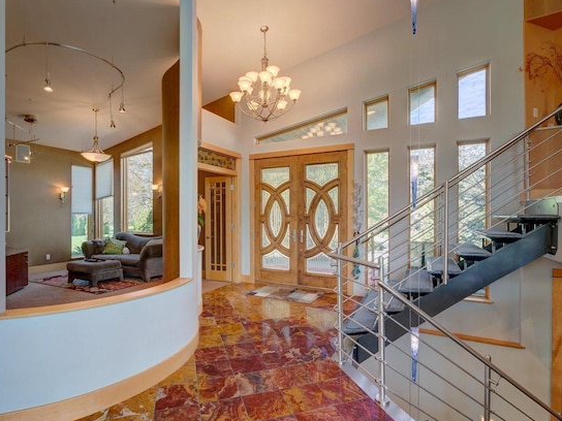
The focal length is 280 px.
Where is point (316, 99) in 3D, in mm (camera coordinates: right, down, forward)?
(639, -2029, 5196)

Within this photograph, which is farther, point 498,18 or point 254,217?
point 254,217

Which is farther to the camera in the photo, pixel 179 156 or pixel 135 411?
pixel 179 156

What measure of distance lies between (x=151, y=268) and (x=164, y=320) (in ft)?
11.8

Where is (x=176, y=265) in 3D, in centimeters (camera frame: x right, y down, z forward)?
(-119, 62, 314)

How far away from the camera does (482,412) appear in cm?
396

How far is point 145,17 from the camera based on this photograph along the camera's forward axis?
3.29 metres

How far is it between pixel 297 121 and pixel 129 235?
4.90 meters

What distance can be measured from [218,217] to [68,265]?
305 cm

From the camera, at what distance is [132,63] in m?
4.19

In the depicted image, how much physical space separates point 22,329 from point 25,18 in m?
3.51

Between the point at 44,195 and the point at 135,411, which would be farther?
the point at 44,195

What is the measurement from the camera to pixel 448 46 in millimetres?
4104

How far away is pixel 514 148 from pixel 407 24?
7.73 ft

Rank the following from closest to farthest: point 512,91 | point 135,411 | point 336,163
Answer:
1. point 135,411
2. point 512,91
3. point 336,163

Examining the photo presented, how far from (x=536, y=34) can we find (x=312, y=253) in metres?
4.32

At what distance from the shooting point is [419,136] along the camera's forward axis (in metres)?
4.31

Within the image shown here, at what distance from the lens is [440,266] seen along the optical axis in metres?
3.34

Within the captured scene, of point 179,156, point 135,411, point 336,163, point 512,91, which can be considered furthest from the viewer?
point 336,163

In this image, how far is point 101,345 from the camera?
2062 mm

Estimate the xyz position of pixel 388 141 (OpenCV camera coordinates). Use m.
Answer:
(1.70, -1.09, 4.57)

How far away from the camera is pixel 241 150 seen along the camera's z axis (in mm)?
5835

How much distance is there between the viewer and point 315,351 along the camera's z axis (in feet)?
9.69
